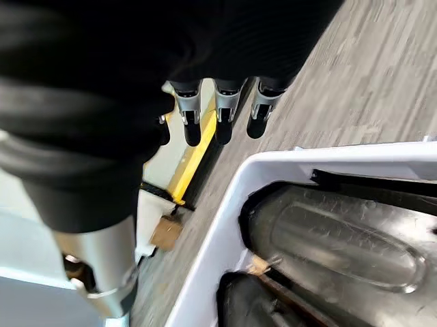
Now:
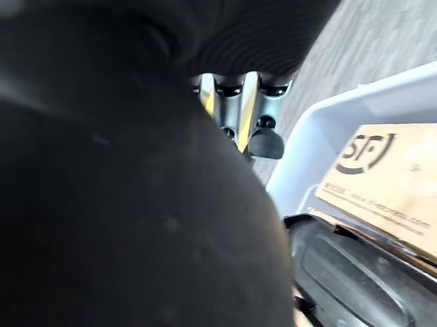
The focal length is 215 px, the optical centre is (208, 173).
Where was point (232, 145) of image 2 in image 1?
moved
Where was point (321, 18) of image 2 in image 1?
on the gripper
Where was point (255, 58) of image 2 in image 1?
on the gripper
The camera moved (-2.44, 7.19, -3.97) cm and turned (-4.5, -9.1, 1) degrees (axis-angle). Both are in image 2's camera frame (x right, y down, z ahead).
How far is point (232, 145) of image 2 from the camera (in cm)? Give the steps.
Same point in image 1: it moved, so can't triangulate
Estimated depth ≈ 6.5 cm
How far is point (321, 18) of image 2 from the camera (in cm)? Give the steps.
Same point in image 1: it moves with the camera, so can't triangulate
Estimated depth ≈ 6.1 cm
